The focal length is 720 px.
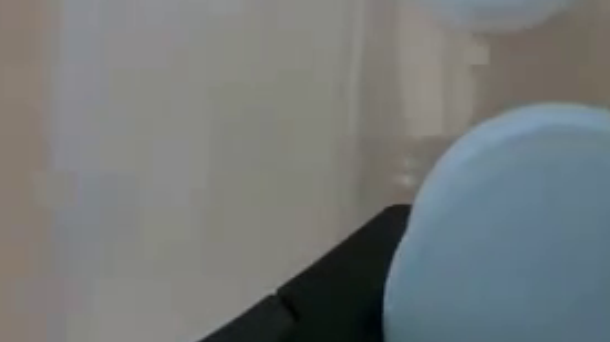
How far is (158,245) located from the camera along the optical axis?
0.162m

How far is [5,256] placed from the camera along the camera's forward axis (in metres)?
0.174

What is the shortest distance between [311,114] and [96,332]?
6.6 cm

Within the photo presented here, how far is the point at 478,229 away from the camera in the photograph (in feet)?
0.215

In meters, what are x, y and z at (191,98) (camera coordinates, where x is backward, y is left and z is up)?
(-0.157, 0.023, 0.015)

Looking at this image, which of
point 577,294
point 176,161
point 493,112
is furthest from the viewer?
point 176,161

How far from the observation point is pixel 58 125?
0.167 m

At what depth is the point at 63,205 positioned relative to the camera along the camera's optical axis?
0.168 m

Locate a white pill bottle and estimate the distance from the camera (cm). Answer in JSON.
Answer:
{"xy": [566, 298], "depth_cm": 6.3}

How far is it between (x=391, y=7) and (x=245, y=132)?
40mm

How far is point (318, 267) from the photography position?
0.085m

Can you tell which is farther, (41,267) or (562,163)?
(41,267)

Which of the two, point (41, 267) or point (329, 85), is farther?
point (41, 267)

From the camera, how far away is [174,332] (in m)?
0.163

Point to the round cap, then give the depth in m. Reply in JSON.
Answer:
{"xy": [566, 243], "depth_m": 0.063}

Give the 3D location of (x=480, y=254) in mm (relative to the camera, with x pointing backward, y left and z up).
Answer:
(-65, -16, -8)

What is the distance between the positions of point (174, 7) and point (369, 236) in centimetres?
8.3

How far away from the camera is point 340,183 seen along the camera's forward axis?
150mm
